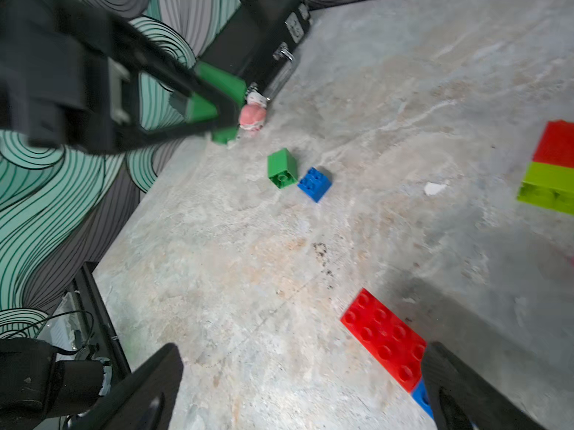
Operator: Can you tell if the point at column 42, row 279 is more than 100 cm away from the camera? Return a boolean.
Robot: false
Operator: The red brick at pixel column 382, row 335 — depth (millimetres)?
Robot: ~182 mm
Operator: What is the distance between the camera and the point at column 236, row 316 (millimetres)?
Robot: ~319 mm
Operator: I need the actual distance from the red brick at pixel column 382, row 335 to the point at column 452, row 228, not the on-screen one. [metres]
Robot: ~0.130 m
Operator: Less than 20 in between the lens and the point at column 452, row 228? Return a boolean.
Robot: true
